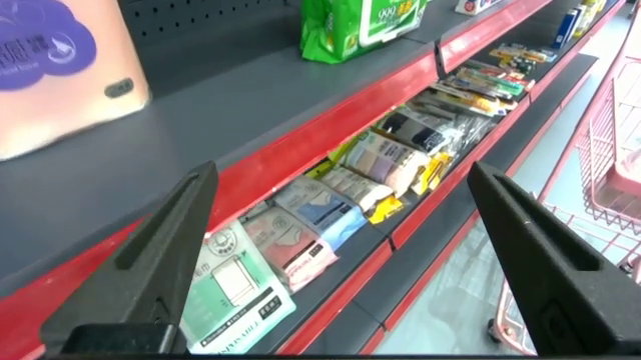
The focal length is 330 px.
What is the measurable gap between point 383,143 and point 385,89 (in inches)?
18.64

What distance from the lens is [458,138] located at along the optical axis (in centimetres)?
85.5

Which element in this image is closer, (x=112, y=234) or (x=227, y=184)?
(x=112, y=234)

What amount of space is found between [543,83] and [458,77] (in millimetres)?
320

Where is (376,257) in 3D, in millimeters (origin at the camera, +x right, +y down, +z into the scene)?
(125, 153, 710)

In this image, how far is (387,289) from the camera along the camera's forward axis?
1.044 meters

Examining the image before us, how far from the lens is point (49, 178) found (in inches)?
10.13

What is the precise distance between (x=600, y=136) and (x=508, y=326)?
59.6cm

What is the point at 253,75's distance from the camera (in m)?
0.381

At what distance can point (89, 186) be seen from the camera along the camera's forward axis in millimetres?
248

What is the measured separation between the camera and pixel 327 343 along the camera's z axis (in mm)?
939

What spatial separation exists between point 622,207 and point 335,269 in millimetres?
559

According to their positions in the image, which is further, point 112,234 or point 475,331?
point 475,331

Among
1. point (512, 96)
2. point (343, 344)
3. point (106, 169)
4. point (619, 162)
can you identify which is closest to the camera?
point (106, 169)

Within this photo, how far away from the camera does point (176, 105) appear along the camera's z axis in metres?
0.335

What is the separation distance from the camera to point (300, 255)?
2.124ft

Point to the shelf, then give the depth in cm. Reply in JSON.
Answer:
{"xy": [200, 110], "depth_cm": 32.5}

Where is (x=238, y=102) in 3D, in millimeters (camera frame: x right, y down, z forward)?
(-82, -87, 334)
